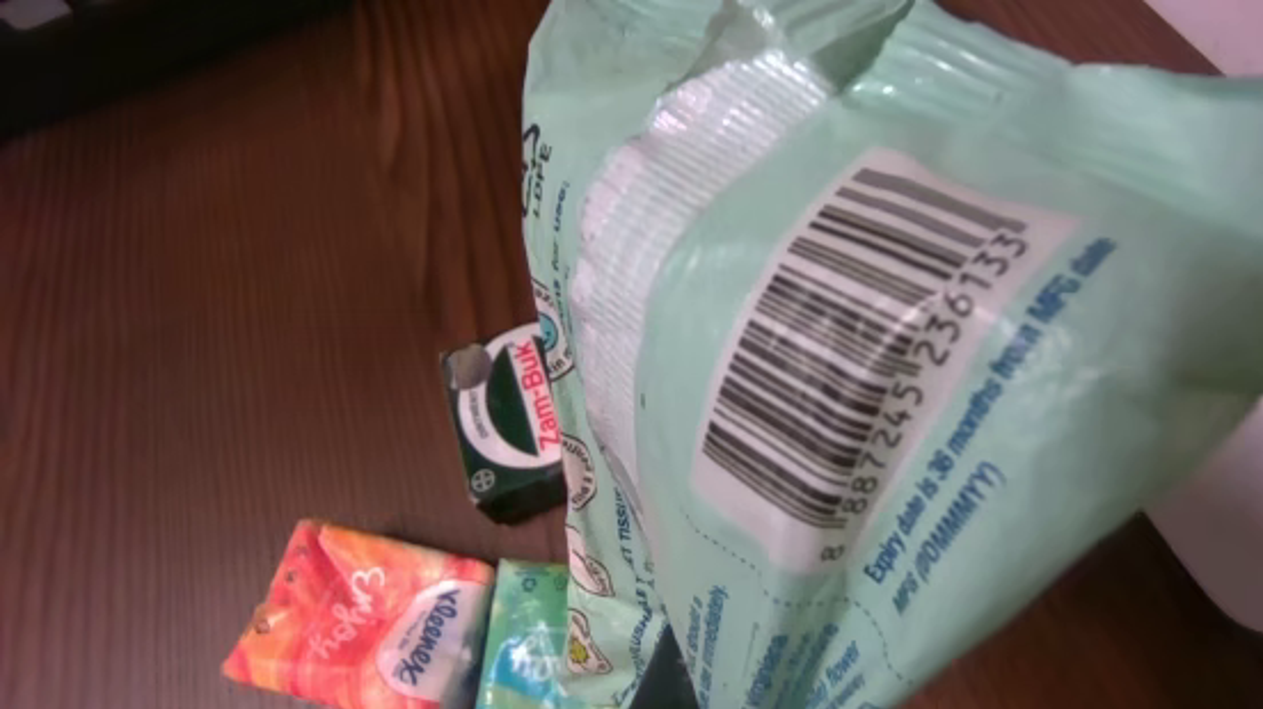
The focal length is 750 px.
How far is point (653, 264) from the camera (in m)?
0.076
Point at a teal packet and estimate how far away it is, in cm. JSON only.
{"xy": [943, 264], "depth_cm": 5.8}
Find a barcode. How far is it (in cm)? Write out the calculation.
Pixel: (852, 323)
Edges: (749, 493), (950, 186)
Span in pixels = sqrt((950 - 749)**2 + (493 - 186)**2) = 367 px
Physical span ~ 3.1 cm
Distance from the camera = focal length * physical span / span in pixels = 750 * 3.1 / 367 = 6.3 cm
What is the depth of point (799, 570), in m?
0.063
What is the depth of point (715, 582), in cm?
6.9
